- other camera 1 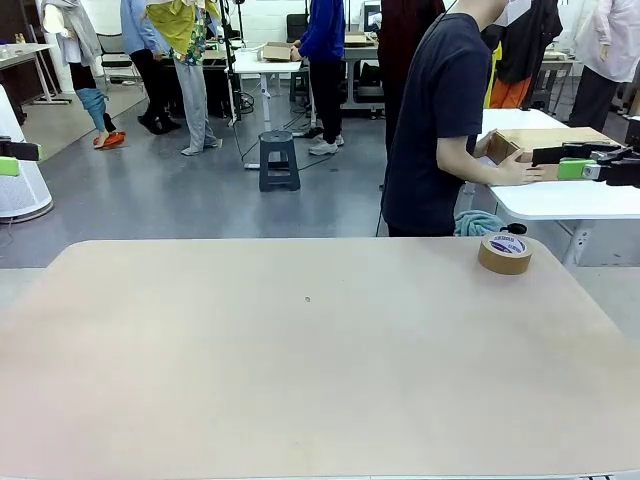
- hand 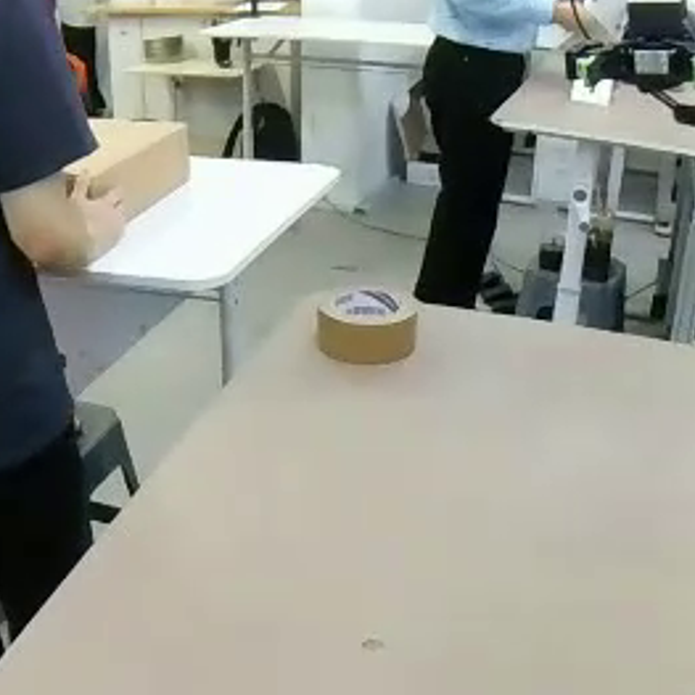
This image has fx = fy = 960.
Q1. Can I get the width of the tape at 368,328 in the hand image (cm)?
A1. Roughly 10.4 cm

